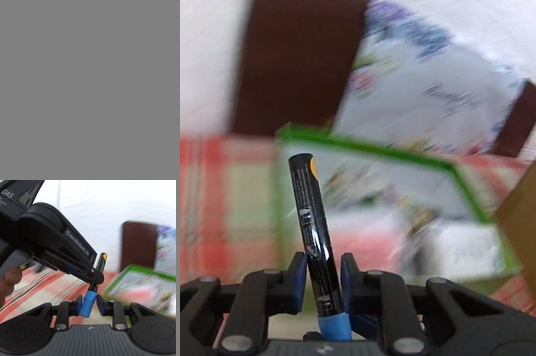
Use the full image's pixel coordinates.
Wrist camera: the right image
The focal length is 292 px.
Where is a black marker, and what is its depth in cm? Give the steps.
Position in the image: (312, 221)
Endpoints: (304, 250), (331, 245)
Span in the image = √((331 − 304)² + (250 − 245)²) = 27 px
Actual span ≈ 1.4 cm
Depth = focal length × actual span / span in the image = 292 × 1.4 / 27 = 15.1 cm
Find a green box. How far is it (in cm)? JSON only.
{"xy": [371, 159], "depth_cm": 39.2}
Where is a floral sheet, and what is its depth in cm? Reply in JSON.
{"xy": [424, 81], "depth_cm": 47.0}
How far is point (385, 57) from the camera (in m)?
0.413
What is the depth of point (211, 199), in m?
0.318
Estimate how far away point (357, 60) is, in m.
0.405
